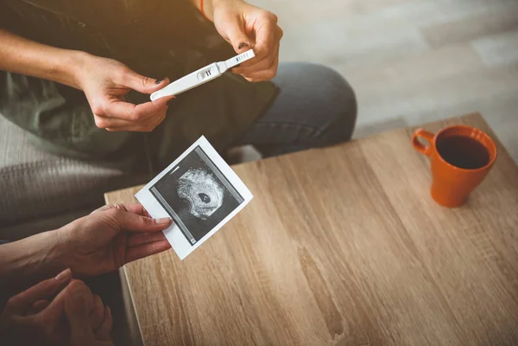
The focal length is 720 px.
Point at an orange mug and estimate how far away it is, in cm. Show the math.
Position in the image: (456, 161)
Edge pixels: (453, 207), (458, 125)
Apparent span = √((458 - 453)² + (207 - 125)²) = 82 px
Actual span ≈ 9.9 cm
Depth = focal length × actual span / apparent span = 720 × 9.9 / 82 = 86.9 cm
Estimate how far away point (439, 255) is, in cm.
86.6
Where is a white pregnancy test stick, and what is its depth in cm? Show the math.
Position in the image: (202, 75)
Edge pixels: (151, 99), (253, 53)
Apparent span = √((253 - 151)² + (99 - 53)²) = 112 px
Actual span ≈ 13.0 cm
Depth = focal length × actual span / apparent span = 720 × 13.0 / 112 = 83.6 cm
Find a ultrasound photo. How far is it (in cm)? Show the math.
Position in the image: (194, 196)
Edge pixels: (165, 235), (223, 159)
Apparent span = √((223 - 165)² + (235 - 159)²) = 96 px
Actual span ≈ 11.5 cm
Depth = focal length × actual span / apparent span = 720 × 11.5 / 96 = 86.2 cm
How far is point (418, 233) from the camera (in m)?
0.88
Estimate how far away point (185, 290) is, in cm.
85.0
